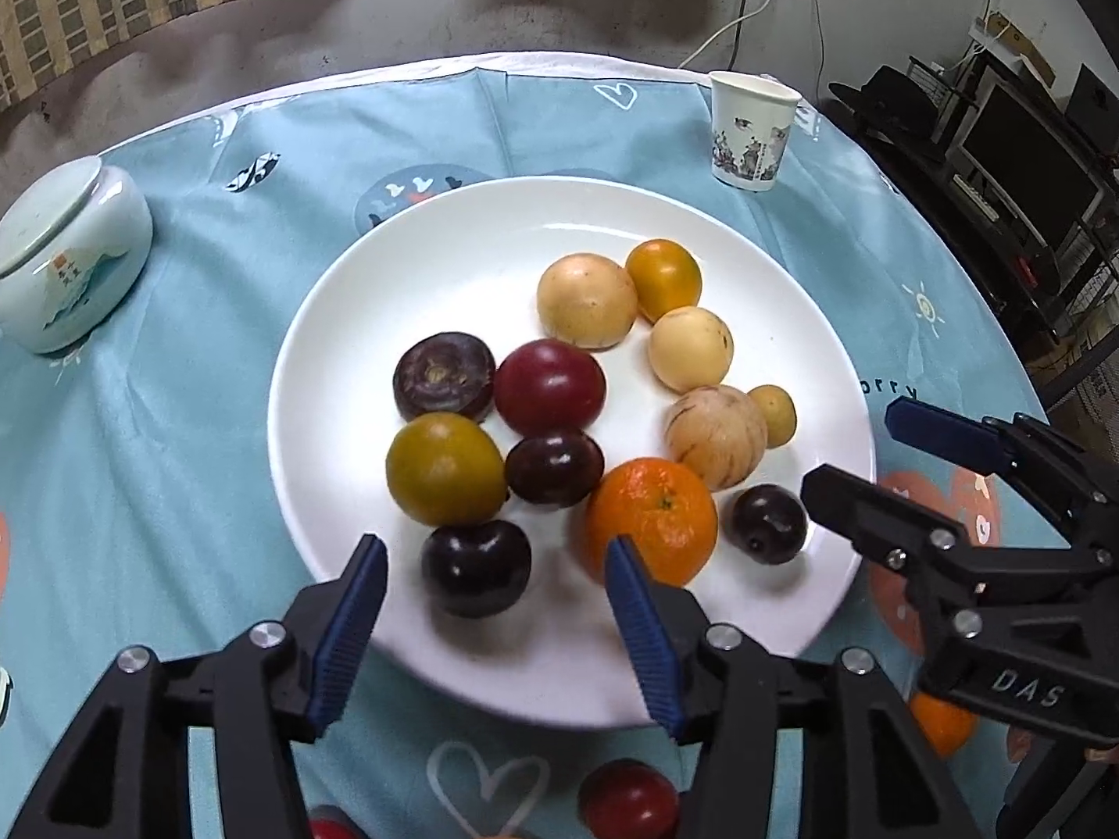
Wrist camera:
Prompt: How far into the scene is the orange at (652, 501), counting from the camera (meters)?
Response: 0.139

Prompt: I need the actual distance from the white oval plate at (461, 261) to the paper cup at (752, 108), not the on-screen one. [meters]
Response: 0.233

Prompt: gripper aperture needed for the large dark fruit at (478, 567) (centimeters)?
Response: 3.3

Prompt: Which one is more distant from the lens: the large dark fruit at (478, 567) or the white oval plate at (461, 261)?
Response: white oval plate

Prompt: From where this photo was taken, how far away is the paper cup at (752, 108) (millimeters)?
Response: 241

